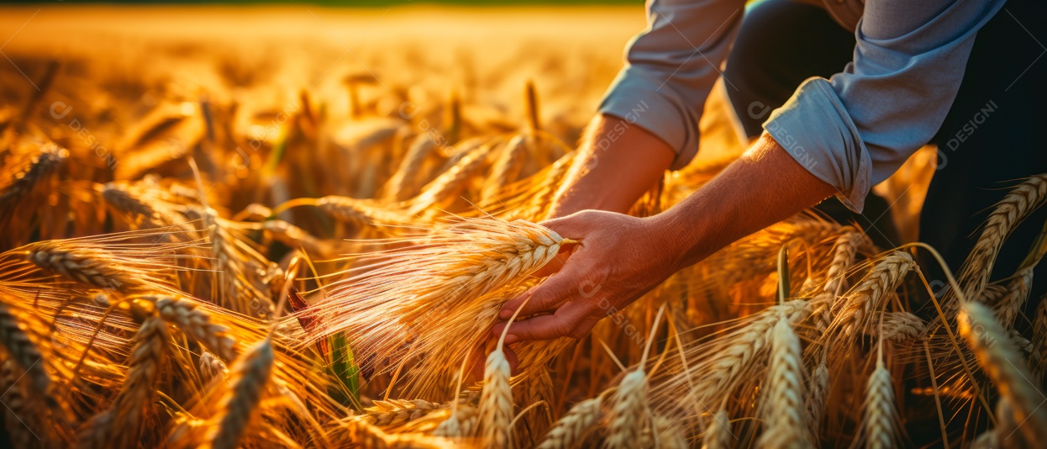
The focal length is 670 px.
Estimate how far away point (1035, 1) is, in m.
0.626
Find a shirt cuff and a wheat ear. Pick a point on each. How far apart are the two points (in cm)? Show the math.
Shirt cuff: at (824, 140), depth ≈ 54.6 cm
Wheat ear: at (81, 265), depth ≈ 51.8 cm
Offset across the image ≈ 59.4 cm
Depth offset = 54.6 - 51.8 = 2.8 cm
Straight-line distance = √(offset across the image² + depth offset²) = √(59.4² + 2.8²) = 59.5 cm
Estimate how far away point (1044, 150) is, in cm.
61.7
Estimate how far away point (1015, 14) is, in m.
0.627
